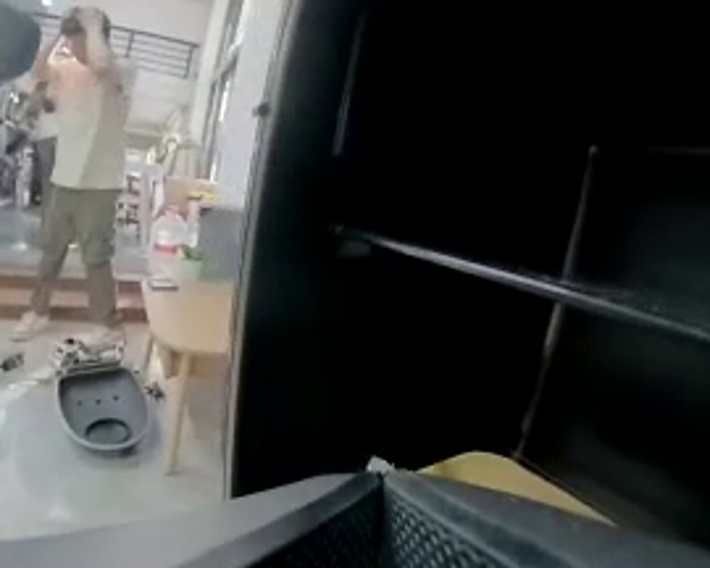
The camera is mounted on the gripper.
From the camera, how far is the spot at (211,248) (inches)? Answer in a sentence.
Answer:
From the lens, the spot at (211,248) is about 76.1 inches away.
the depth at the spot at (206,440) (inches)? Answer in a sentence.
Answer:
The scene depth at the spot at (206,440) is 50.9 inches.
Is the spot at (677,264) nearer to the camera than the spot at (138,261), or the other way round? Answer in a sentence.
Answer:
Out of the spot at (138,261) and the spot at (677,264), closest to the camera is the spot at (677,264).
4 inches — is the spot at (298,59) closer than that to the camera?
Answer:
No.
What's the distance from my viewpoint to the spot at (327,114) (inches)? Answer in a sentence.
Answer:
The depth of the spot at (327,114) is 8.9 inches.
Depth reading at the spot at (637,245) (inches)? Answer in a sentence.
Answer:
The camera sees the spot at (637,245) at a depth of 12.0 inches.
